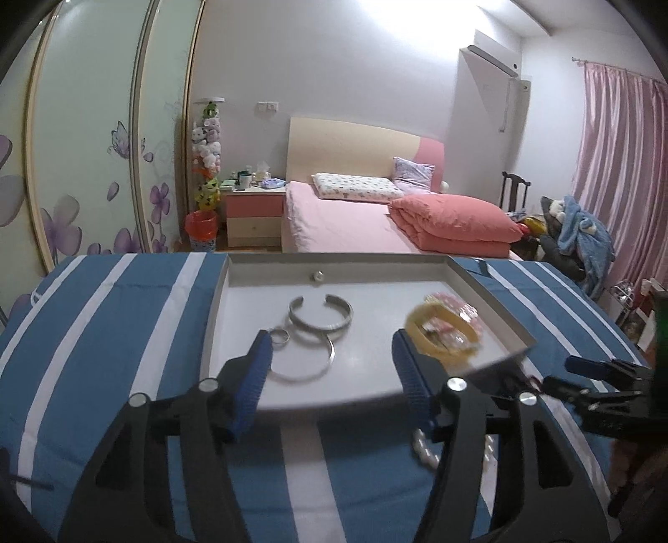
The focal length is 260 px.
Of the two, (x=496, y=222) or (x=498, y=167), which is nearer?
(x=496, y=222)

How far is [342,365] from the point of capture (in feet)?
0.706

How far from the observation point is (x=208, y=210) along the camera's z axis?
1.806 meters

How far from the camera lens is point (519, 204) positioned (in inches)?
87.21

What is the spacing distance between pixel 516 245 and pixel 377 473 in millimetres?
2517

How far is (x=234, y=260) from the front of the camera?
0.974 ft

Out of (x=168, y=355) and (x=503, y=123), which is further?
(x=503, y=123)

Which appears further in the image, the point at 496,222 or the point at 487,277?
the point at 496,222

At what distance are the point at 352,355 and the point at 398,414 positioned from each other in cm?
7.1

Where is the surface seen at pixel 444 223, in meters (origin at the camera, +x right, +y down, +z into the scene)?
(0.526, -0.234, 1.125)

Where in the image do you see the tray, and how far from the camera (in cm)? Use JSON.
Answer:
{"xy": [493, 301], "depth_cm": 28.4}

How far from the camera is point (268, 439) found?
147 millimetres

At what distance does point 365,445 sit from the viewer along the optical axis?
6.00 inches

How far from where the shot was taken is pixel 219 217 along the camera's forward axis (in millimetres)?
1871

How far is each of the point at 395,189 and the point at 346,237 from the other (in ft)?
2.795

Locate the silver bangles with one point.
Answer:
(311, 334)

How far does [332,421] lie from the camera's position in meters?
0.166

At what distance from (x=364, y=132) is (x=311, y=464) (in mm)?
2219

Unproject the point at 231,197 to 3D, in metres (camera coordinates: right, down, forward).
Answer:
(-0.741, -0.540, 1.699)
